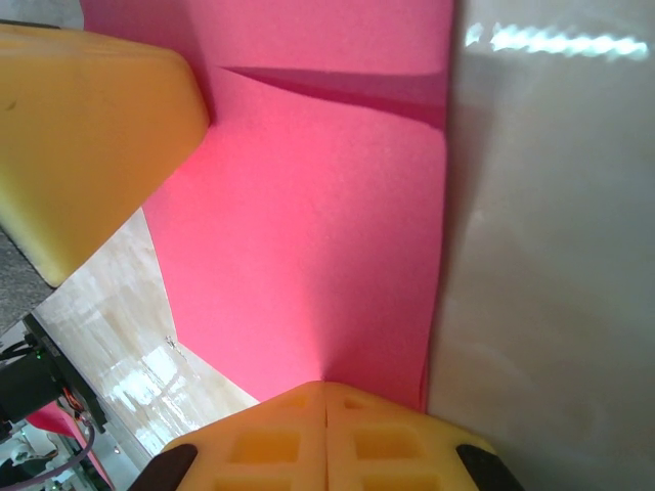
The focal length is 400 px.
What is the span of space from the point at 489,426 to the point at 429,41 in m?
0.055

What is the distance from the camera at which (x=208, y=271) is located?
106 mm

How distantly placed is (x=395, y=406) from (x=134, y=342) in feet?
0.531

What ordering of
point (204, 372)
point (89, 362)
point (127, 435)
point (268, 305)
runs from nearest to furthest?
point (268, 305)
point (204, 372)
point (89, 362)
point (127, 435)

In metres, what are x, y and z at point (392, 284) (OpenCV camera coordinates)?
(0.010, 0.005, 0.063)

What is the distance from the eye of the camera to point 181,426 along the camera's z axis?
0.668 ft

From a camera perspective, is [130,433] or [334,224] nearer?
[334,224]

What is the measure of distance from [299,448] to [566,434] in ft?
0.125

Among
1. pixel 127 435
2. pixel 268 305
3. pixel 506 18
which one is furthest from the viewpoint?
pixel 127 435

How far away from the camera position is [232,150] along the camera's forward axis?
0.077 metres

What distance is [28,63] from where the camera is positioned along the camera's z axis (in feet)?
0.164

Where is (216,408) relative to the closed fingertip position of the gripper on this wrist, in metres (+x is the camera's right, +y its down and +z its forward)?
(-0.043, 0.025, 0.059)

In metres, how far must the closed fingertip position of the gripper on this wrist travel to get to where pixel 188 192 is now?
0.059

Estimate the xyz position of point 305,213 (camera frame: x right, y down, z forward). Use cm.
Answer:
(-0.4, -0.6, 7.0)

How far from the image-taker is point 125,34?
0.277 ft

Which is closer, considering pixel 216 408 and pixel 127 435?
pixel 216 408

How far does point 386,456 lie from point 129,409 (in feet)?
0.939

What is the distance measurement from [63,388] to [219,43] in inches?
19.71

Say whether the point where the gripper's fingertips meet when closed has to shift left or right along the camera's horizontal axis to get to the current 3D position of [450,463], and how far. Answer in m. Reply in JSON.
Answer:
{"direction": "right", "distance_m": 0.017}

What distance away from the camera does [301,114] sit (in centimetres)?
6.1

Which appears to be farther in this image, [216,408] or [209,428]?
[216,408]

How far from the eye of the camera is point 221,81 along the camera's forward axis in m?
0.070

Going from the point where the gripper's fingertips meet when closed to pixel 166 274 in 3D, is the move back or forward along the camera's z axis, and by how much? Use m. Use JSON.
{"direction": "forward", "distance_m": 0.033}

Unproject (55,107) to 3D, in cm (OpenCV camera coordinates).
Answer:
(-3.6, -1.9, 5.3)

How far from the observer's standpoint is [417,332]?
0.210ft

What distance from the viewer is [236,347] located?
11.4cm
